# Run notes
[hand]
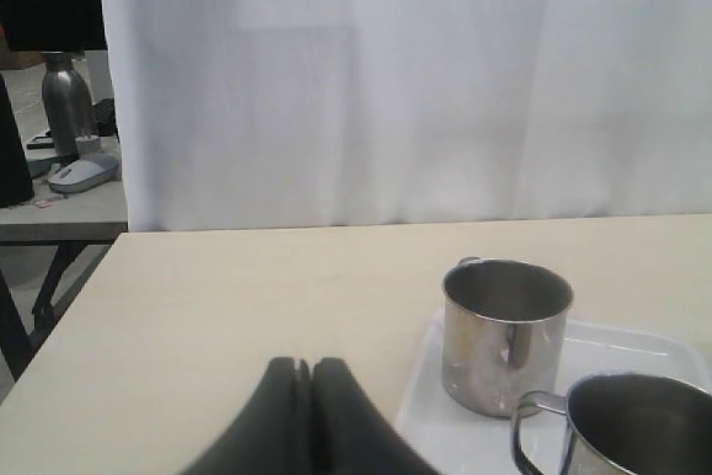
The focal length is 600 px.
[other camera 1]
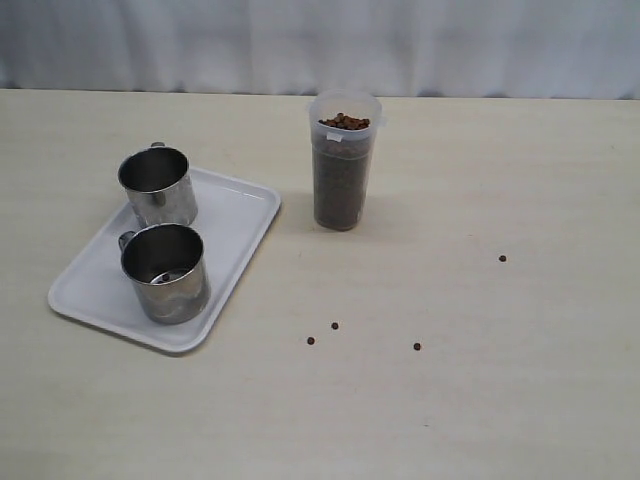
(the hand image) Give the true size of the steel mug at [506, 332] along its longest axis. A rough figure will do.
0.11 m.

